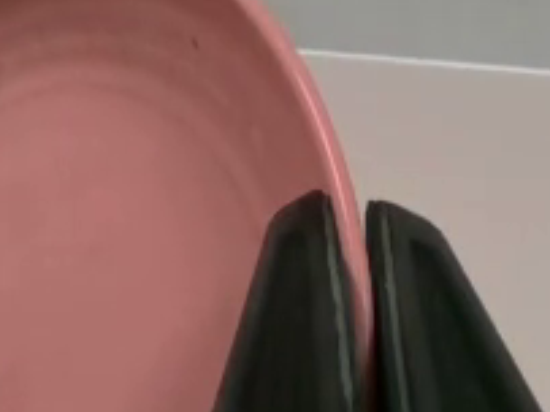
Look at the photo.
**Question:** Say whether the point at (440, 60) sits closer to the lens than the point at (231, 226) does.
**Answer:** no

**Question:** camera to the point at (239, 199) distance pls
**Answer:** 14.3 centimetres

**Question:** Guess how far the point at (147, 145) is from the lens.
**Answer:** 15.8 centimetres

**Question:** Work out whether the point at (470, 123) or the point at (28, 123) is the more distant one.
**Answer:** the point at (470, 123)

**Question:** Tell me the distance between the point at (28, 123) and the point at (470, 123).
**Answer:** 50.5 centimetres

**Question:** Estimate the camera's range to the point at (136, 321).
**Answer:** 15.2 centimetres

